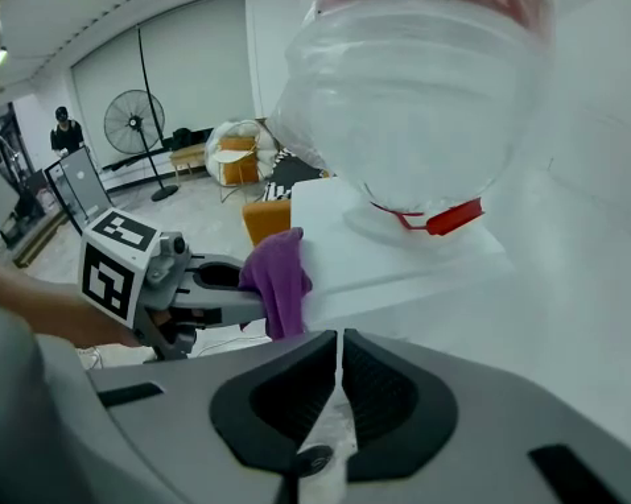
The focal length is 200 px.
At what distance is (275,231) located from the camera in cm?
99.7

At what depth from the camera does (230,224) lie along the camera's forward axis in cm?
184.2

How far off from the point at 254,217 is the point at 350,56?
2.936 ft

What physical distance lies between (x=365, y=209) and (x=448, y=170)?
0.407 feet

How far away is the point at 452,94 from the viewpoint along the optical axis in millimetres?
83

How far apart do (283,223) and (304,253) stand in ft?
2.511

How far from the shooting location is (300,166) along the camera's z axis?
1686mm

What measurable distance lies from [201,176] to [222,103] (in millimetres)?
1147

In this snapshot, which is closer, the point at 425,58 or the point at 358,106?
the point at 425,58

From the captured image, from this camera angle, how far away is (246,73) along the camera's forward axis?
2.134 metres

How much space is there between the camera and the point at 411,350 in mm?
76

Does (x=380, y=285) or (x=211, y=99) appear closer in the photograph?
(x=380, y=285)

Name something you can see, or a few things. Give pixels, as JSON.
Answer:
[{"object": "water dispenser", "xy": [358, 256]}]

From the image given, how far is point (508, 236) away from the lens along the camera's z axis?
0.224 meters

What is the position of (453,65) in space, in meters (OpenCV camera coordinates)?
(0.078, -0.110, 0.070)

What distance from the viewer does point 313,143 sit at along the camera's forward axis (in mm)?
202

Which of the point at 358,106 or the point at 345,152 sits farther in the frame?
the point at 345,152

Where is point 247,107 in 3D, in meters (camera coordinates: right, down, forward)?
(-1.066, -2.081, 2.476)
